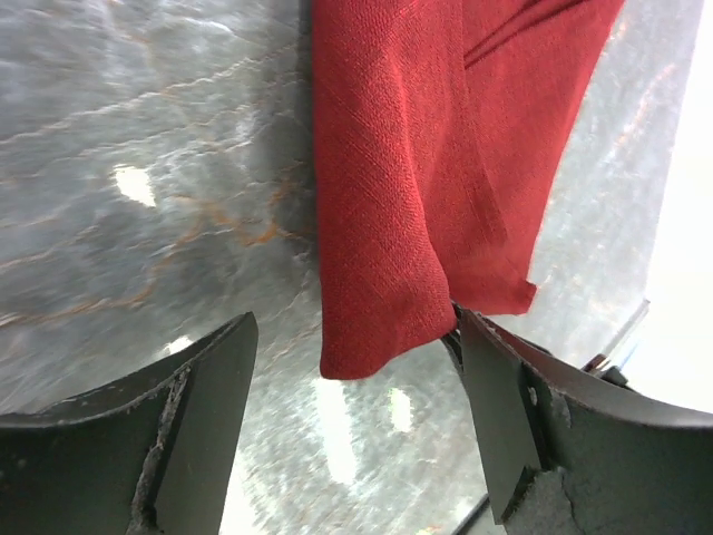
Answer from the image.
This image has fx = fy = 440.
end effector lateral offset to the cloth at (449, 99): Right by 4.3 centimeters.
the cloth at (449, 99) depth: 20.6 centimeters.
